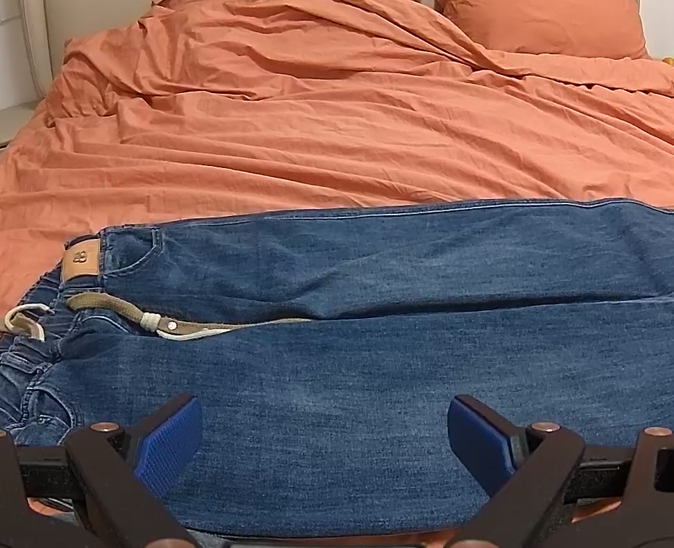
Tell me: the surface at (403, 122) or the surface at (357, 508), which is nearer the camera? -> the surface at (357, 508)
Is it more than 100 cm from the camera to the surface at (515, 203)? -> nope
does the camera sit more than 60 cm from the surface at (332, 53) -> yep
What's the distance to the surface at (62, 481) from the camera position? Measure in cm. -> 8.2 cm
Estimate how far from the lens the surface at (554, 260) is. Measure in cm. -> 52.4 cm
